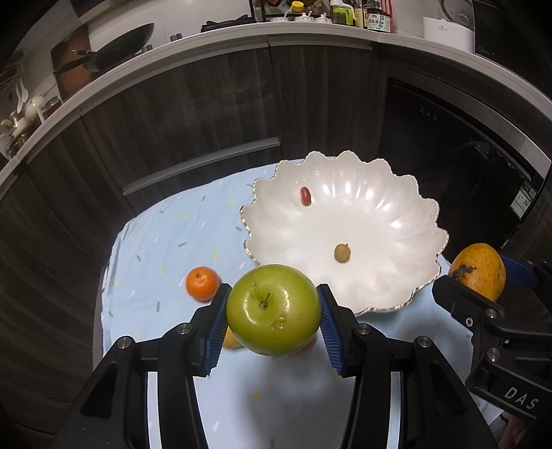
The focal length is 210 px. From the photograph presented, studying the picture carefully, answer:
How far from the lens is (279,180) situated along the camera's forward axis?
34.1 cm

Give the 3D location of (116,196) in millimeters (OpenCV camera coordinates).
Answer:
(-576, -143, 611)

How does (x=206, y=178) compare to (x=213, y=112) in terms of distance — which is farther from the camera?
(x=206, y=178)

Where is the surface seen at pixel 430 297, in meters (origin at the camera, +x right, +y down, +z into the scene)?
(0.222, 0.088, 0.229)

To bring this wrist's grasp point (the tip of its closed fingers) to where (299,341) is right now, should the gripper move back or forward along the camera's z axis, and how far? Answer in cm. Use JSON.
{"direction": "back", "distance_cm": 4.5}

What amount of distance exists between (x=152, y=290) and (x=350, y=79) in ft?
2.62

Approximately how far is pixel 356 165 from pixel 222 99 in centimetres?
43.3

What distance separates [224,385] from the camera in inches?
7.83

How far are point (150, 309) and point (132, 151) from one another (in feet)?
1.74

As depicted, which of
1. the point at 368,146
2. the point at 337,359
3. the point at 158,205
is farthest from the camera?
the point at 368,146

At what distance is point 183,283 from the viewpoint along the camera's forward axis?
29.3 centimetres

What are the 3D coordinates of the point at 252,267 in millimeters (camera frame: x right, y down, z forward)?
(-30, 46, 303)

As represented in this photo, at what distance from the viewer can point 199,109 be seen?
0.51 m

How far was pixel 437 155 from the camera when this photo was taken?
0.46 m

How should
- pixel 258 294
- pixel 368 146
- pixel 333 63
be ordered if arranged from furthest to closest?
pixel 368 146, pixel 333 63, pixel 258 294

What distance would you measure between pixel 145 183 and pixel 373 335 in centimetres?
76.8

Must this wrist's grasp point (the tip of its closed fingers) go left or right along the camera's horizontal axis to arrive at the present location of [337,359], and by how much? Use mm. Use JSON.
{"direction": "right", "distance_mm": 26}

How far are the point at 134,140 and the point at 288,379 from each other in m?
0.71

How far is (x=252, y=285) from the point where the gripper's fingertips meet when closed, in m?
0.04

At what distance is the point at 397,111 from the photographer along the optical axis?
0.55 meters

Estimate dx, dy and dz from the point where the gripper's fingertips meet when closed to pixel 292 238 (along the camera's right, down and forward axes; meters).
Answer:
(0.028, -0.029, 0.188)

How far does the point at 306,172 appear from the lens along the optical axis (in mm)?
358

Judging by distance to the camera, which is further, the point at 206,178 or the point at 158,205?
the point at 206,178

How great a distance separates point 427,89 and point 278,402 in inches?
30.39

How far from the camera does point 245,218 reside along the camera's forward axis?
27.5 cm

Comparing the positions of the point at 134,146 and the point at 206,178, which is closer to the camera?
the point at 134,146

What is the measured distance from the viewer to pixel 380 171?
32.5 centimetres
